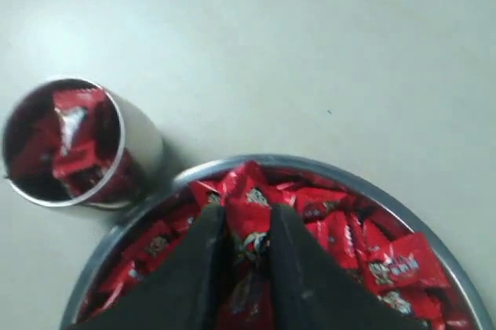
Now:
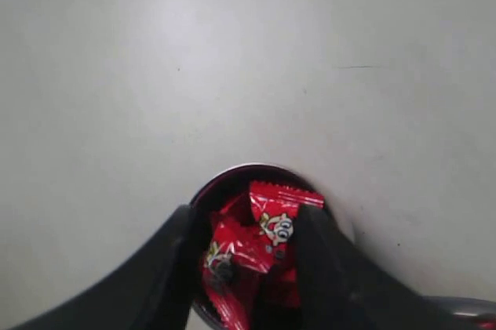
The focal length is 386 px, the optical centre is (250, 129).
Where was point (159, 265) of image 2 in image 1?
on the gripper
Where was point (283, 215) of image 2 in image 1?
[76, 108]
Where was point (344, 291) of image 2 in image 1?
on the gripper
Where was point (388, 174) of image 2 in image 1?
[191, 98]
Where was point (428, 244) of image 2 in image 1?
[223, 141]
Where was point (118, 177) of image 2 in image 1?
out of view
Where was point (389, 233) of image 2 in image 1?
[197, 140]
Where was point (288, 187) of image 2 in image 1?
[83, 93]
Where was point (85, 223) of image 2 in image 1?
out of view
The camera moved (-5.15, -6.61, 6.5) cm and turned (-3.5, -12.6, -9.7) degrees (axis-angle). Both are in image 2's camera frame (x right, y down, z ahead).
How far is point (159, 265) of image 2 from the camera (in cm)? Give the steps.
Match in image 1: it moves with the camera, so can't triangulate
Depth ~ 8.1 cm
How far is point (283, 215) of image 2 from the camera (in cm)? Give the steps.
Match in image 1: (76, 108)
Lens distortion: small
Without the rotation = (76, 108) rotated by (3.5, 12.6, 9.7) degrees = (177, 66)
Shift in y = 66 - 215 = -149 px
Pixels from centre = 66 - 129 = -63 px
Depth = (focal length * move down - pixels from centre * move ahead) / shift = (386 * (-6.61) - (-63) * 6.5) / (-149) = (-2551.46 - (-409.5)) / (-149) = -2141.96 / (-149) = 14.4 cm
